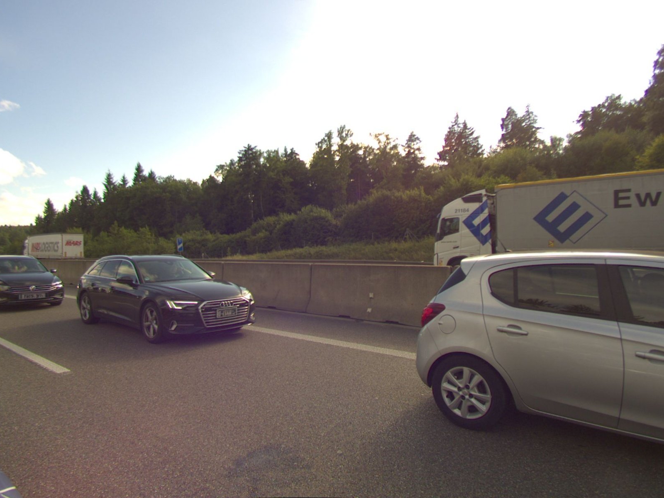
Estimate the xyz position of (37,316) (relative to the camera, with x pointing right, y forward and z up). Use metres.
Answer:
(-7.30, 9.76, -1.64)

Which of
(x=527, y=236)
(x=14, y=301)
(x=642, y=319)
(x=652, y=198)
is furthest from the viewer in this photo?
(x=527, y=236)

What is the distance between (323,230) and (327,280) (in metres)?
36.8

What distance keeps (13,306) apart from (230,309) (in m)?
7.42

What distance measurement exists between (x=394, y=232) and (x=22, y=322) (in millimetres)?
35336

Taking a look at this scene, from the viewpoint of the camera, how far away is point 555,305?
321cm

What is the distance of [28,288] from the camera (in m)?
10.5

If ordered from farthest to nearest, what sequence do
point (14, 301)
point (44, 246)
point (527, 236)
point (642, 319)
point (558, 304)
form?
point (44, 246)
point (527, 236)
point (14, 301)
point (558, 304)
point (642, 319)

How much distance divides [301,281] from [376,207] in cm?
3289

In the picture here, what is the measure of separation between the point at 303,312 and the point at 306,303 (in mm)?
228

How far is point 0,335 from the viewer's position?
7471mm

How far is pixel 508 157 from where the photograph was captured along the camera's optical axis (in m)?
53.4

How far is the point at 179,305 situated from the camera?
6404 millimetres

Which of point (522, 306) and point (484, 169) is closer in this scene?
point (522, 306)

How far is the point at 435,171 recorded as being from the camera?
6206 cm

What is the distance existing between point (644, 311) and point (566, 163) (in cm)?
5672

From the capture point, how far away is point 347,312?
9259 mm

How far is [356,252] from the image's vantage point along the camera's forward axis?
35.9 metres

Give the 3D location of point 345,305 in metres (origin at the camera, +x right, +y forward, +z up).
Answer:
(0.29, 9.39, -1.23)

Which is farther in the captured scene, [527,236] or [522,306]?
[527,236]

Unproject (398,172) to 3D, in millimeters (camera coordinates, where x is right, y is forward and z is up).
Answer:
(11285, 72335, 12814)

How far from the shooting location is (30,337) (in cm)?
724

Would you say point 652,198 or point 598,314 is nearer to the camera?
point 598,314
